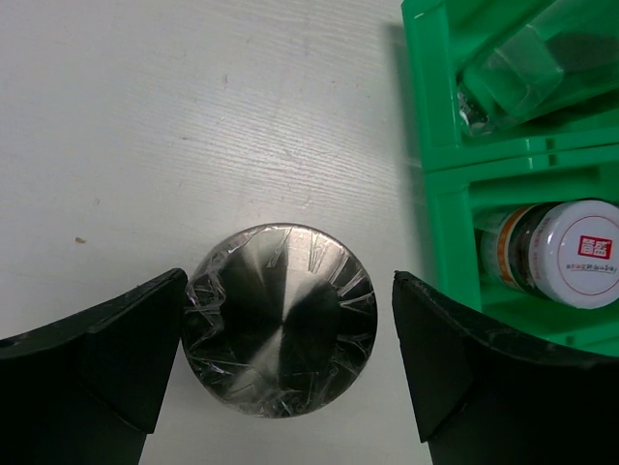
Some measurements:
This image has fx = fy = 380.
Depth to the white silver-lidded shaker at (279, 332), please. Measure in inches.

5.0

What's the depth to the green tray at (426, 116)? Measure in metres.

0.262

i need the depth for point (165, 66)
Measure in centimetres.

26.7

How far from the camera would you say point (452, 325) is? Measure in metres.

0.090

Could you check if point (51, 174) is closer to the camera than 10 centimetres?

no

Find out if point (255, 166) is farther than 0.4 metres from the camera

no

